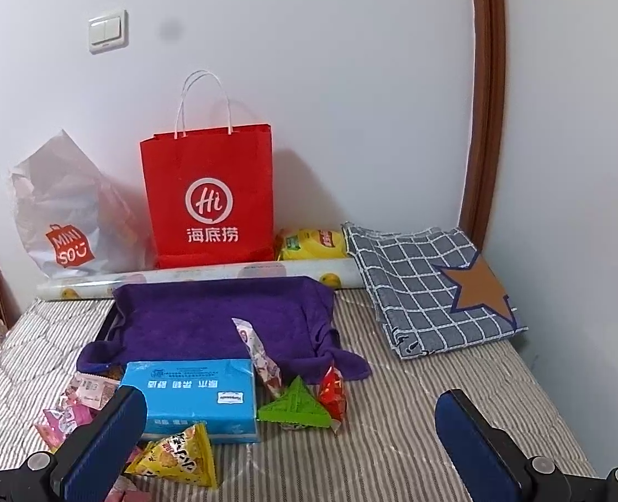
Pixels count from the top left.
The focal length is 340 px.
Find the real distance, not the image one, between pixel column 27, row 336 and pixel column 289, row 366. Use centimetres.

48 cm

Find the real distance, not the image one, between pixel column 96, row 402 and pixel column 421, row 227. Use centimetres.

74 cm

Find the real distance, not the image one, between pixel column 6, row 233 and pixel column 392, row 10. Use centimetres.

106 cm

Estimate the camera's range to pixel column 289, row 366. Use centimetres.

39 cm

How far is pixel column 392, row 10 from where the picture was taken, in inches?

22 in

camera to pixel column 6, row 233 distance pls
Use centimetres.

63 cm

